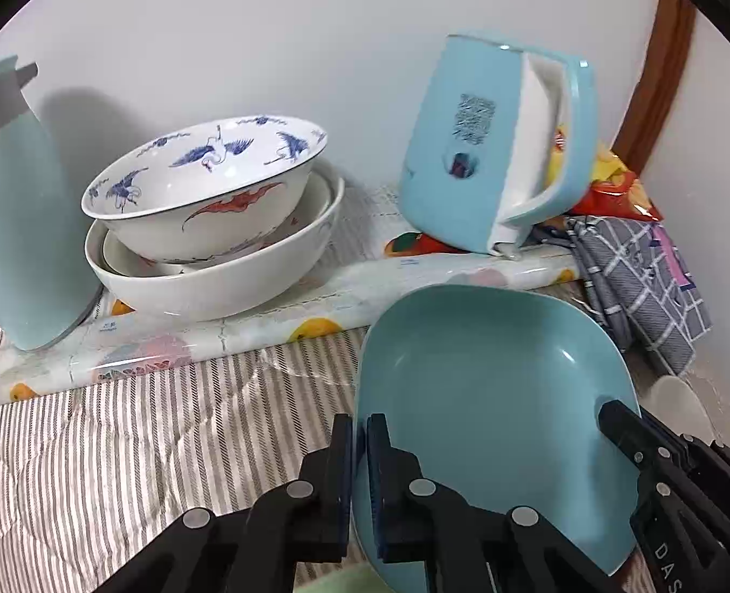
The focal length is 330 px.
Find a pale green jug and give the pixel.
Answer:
(1, 208)

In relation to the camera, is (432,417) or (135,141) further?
(135,141)

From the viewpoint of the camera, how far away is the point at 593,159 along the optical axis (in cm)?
17.9

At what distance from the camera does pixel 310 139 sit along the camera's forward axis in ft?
0.753

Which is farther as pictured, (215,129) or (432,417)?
(215,129)

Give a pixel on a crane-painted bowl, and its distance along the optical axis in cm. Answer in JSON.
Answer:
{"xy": [201, 202], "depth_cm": 14.5}

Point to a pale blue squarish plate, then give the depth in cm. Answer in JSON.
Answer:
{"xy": [492, 396], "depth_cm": 14.5}

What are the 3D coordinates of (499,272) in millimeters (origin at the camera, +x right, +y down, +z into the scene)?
(111, -22, 260)

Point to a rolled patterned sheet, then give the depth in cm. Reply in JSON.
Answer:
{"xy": [233, 332], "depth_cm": 20.3}

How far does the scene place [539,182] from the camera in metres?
0.231

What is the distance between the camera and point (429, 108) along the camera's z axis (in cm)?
25.4

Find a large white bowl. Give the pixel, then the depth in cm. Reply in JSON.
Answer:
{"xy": [212, 283], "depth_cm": 16.0}

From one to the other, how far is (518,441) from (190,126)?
356 millimetres

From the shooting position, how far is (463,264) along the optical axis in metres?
0.262

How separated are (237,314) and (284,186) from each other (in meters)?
0.093

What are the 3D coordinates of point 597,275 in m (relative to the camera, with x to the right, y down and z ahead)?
(0.226, -0.028, 0.267)

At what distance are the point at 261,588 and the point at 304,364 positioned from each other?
0.175 metres

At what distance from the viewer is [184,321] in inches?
7.52

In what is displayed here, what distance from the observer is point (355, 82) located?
0.290 meters

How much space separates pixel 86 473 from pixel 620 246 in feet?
1.656

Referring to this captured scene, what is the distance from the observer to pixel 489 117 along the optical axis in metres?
0.220

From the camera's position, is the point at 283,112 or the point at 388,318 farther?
the point at 283,112
